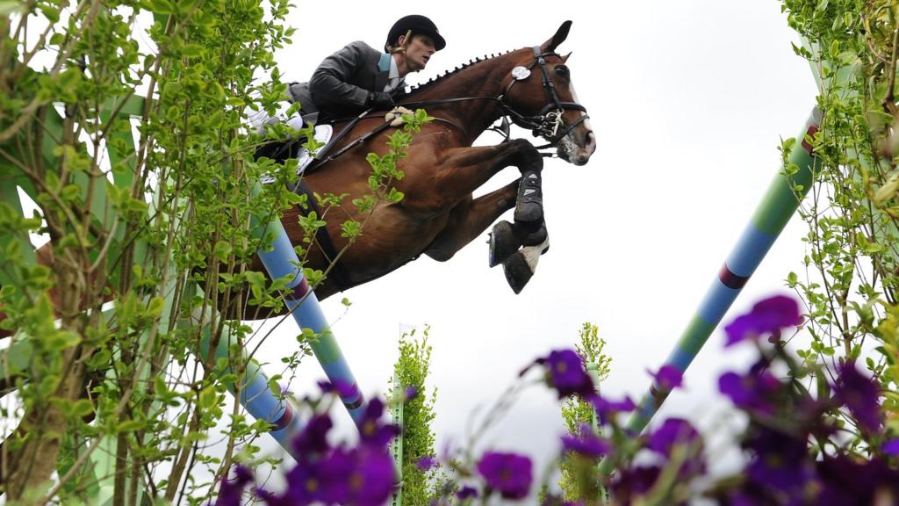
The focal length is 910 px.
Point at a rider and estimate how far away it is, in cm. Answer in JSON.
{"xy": [369, 72], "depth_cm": 398.0}
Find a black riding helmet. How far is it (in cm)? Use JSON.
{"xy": [415, 29], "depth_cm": 420.2}
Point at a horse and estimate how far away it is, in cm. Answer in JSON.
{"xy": [457, 169], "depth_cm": 363.9}
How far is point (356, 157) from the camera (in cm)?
370.5
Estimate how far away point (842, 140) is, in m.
2.485
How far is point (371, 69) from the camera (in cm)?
397.8
